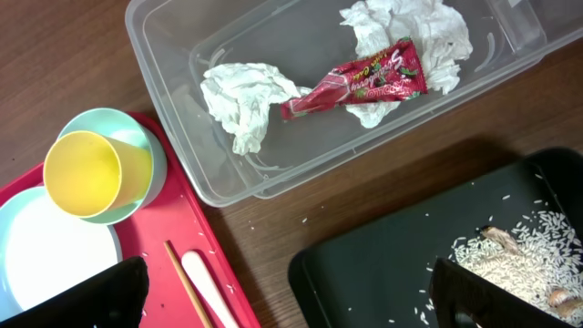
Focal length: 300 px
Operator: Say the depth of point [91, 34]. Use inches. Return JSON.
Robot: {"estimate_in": 14}
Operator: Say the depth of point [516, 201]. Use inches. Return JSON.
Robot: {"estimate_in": 11}
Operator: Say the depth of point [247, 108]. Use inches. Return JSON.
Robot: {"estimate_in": 12}
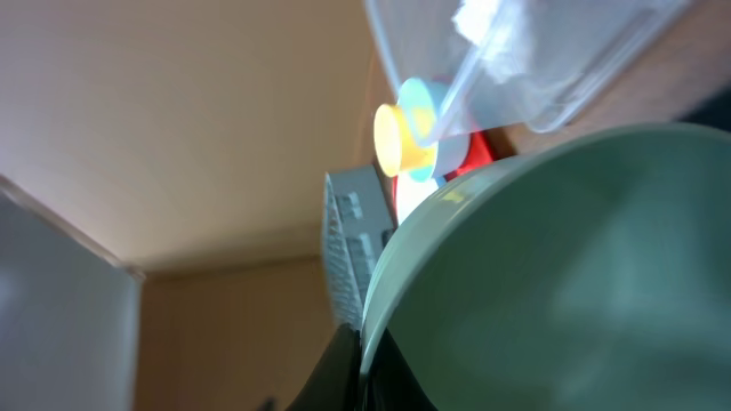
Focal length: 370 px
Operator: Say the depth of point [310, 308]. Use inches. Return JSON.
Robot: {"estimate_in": 47}
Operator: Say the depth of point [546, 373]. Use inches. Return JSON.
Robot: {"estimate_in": 6}
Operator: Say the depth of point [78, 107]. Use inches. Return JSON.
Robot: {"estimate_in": 25}
